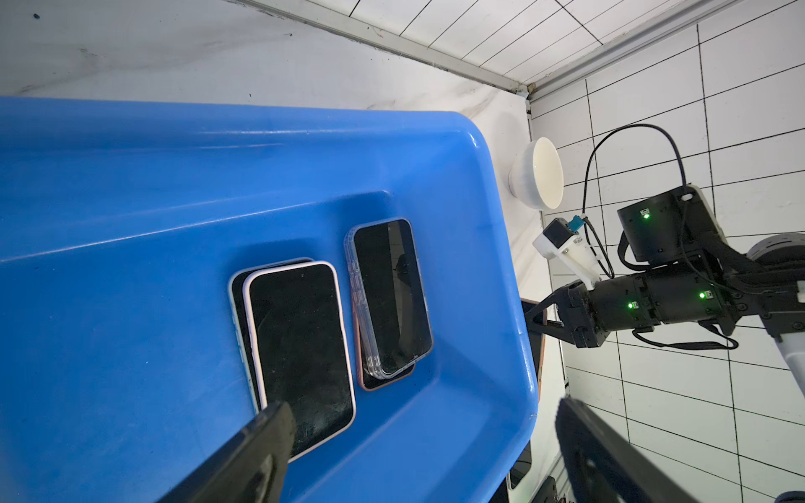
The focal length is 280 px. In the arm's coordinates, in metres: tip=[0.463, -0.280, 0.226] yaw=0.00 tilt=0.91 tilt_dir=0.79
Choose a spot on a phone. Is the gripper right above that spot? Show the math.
Phone: at (292, 297)
Where the gripper would land: (267, 342)
Error right in the image ≈ 0.017 m
Error up in the image ≈ 0.031 m
Image right, in the arm's axes = (cos(yaw), sin(yaw)) = (cos(0.00), sin(0.00)) = (1.000, 0.000)
Image up, in the arm's axes = (-sin(yaw), cos(yaw)) = (0.000, 1.000)
Move = error right × image right + error up × image up = 0.017 × (1.000, 0.000) + 0.031 × (0.000, 1.000) = (0.017, 0.031) m
Goal = tip + move = (0.463, -0.280) + (0.017, 0.031) = (0.480, -0.249) m
Length of the move = √(0.017² + 0.031²) = 0.035 m
Lined up (within 0.02 m)? 0.035 ≥ 0.02, so no
